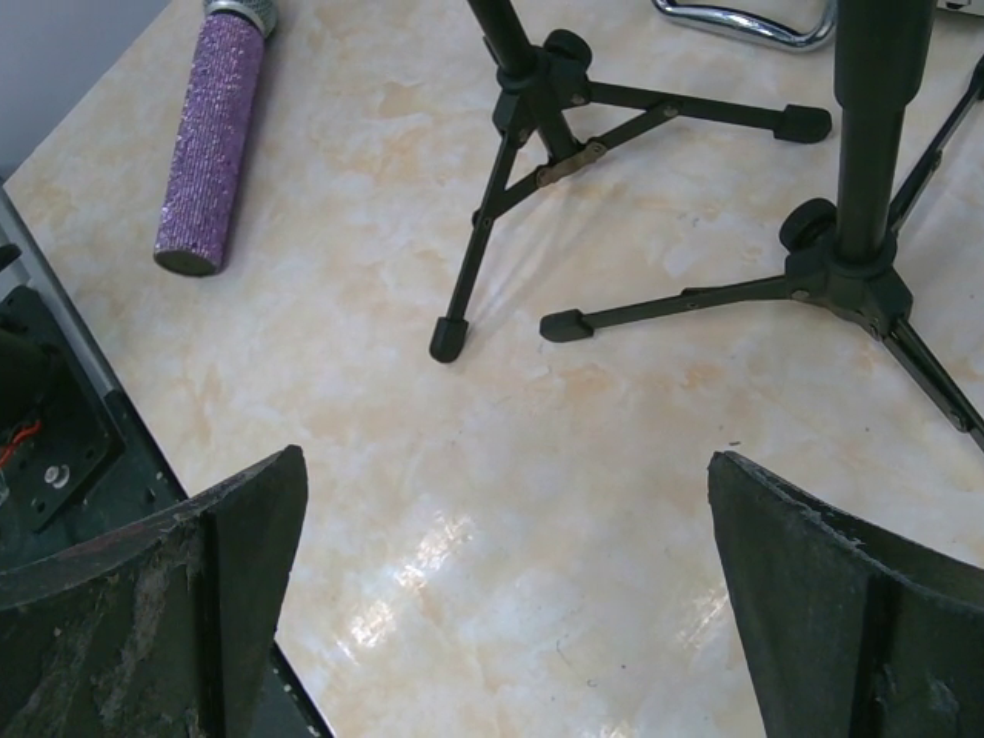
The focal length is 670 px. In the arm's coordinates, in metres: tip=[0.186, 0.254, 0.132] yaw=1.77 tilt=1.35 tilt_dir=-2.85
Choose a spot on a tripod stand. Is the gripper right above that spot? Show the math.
Tripod stand: pixel (838, 275)
Going straight down, the gripper lands at: (633, 562)
Error right in the image ≈ 0.086 m
Error up in the image ≈ 0.078 m
Image right, in the arm's axes = (cos(yaw), sin(yaw)) = (cos(1.77), sin(1.77)) = (-0.198, 0.980)
Image up, in the arm's axes = (-sin(yaw), cos(yaw)) = (-0.980, -0.198)
Move = error right × image right + error up × image up = 0.086 × (-0.198, 0.980) + 0.078 × (-0.980, -0.198) = (-0.093, 0.069) m
Target = tip + move = (0.186, 0.254) + (-0.093, 0.069) = (0.093, 0.323) m
Length of the move = √((-0.093)² + 0.069²) = 0.116 m
Lined up (within 0.02 m)? 0.116 ≥ 0.02, so no
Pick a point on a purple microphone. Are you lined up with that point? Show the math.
Purple microphone: pixel (205, 160)
Going straight down, the gripper lands at: (633, 562)
Error right in the image ≈ -0.236 m
Error up in the image ≈ 0.249 m
Image right, in the arm's axes = (cos(yaw), sin(yaw)) = (cos(1.77), sin(1.77)) = (-0.198, 0.980)
Image up, in the arm's axes = (-sin(yaw), cos(yaw)) = (-0.980, -0.198)
Move = error right × image right + error up × image up = -0.236 × (-0.198, 0.980) + 0.249 × (-0.980, -0.198) = (-0.197, -0.281) m
Target = tip + move = (0.186, 0.254) + (-0.197, -0.281) = (-0.011, -0.027) m
Length of the move = √((-0.197)² + (-0.281)²) = 0.343 m
Lined up (within 0.02 m)? 0.343 ≥ 0.02, so no
